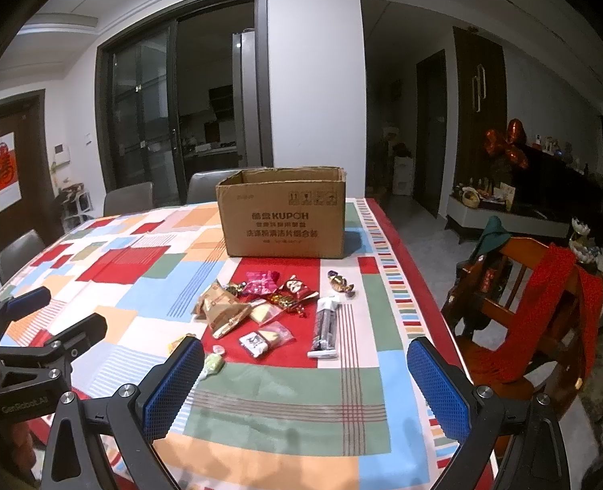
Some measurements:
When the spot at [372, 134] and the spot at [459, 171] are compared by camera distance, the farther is the spot at [372, 134].
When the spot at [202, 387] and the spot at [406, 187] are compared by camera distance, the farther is the spot at [406, 187].
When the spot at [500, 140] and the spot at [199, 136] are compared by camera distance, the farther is the spot at [199, 136].
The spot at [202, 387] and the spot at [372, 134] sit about 395 cm from each other.
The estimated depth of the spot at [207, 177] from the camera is 94 cm.
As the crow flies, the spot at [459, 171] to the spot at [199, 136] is 377 cm.
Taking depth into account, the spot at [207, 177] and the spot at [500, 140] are 264 cm apart.
